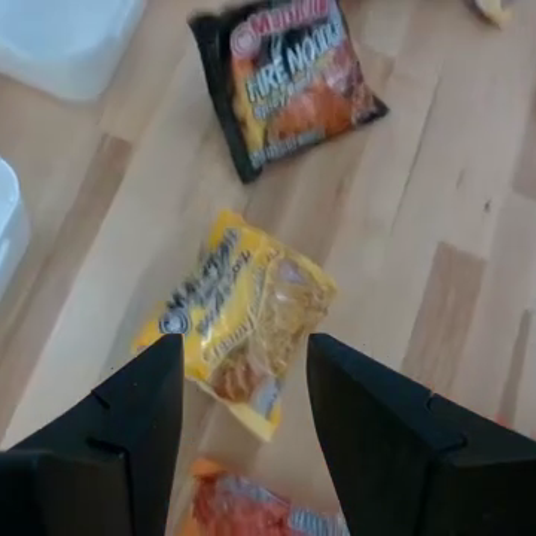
Which way in the image, up or down, should the robot move the yellow Maruchan packet located at column 238, row 320 to put it at the dark Fire Noodle packet located at column 289, row 82?
a: down
b: up
Answer: b: up
Does a forward move of 50 cm leave the gripper's fingertips short of the dark Fire Noodle packet located at column 289, row 82?
a: Yes
b: No
Answer: b: No
So in this frame, is the dark Fire Noodle packet located at column 289, row 82 off to the right or the left of the gripper?
a: left
b: right
Answer: b: right
Is 30 cm forward too far, in the sense that the gripper's fingertips would go past the yellow Maruchan packet located at column 238, row 320?
a: Yes
b: No
Answer: a: Yes
